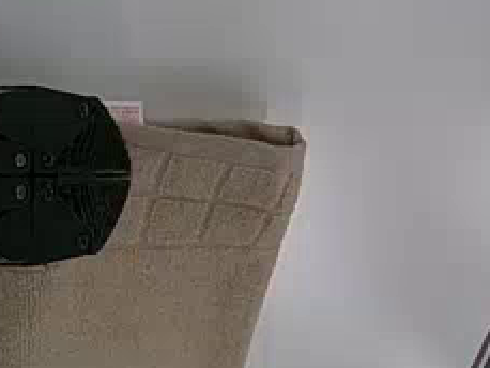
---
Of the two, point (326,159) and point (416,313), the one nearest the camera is point (326,159).
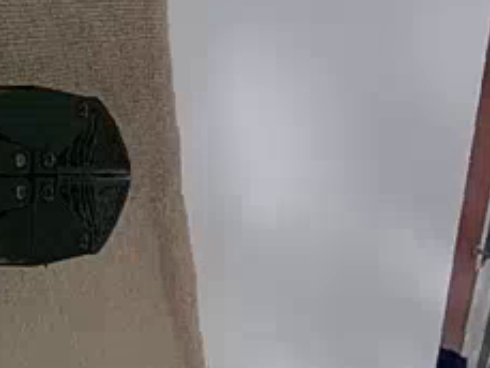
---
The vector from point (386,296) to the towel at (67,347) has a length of 0.37 m.
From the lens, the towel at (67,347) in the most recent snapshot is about 0.26 m away.
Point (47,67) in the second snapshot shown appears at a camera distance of 0.20 m.
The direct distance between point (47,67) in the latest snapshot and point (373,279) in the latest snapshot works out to 0.39 m.
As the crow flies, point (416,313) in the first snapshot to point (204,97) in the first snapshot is 0.34 m.
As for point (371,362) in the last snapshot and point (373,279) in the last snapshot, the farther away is point (371,362) in the last snapshot.
